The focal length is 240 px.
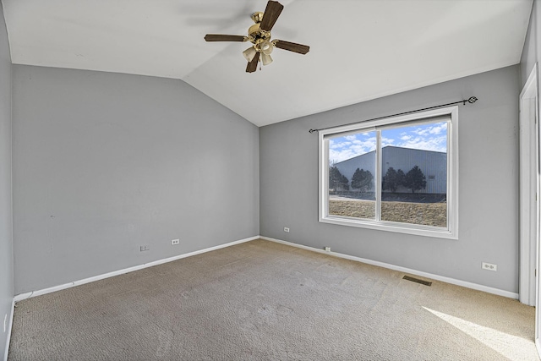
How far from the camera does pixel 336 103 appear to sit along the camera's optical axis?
12.6ft

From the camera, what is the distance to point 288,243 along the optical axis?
4699 mm

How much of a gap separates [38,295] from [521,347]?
4.65 metres

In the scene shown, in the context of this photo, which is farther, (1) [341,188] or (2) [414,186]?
(1) [341,188]

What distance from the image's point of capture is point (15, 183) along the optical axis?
2594 mm

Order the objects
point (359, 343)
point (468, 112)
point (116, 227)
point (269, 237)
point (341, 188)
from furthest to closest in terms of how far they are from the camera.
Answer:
1. point (269, 237)
2. point (341, 188)
3. point (116, 227)
4. point (468, 112)
5. point (359, 343)

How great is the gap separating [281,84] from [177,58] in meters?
1.48

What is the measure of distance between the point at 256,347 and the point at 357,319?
0.98 metres

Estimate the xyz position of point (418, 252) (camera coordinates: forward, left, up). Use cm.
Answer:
(317, -198, -96)

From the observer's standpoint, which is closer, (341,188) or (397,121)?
(397,121)

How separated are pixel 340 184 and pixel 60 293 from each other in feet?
13.5

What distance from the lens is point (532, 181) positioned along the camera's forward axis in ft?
7.72

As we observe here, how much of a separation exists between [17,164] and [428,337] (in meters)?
4.40

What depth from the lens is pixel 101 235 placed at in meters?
3.19

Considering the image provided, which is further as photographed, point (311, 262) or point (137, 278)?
point (311, 262)

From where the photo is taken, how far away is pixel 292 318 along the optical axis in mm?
2238

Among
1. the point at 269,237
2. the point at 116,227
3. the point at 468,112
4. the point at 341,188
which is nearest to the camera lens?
the point at 468,112

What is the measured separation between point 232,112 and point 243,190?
1.61 metres

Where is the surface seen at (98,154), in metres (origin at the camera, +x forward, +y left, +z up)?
(3.16, 2.29, 0.35)

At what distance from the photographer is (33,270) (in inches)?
107

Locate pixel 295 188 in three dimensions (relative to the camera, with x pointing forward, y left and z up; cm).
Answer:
(462, -49, -15)

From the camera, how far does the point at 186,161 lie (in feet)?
13.3

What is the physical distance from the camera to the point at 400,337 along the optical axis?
6.37 feet
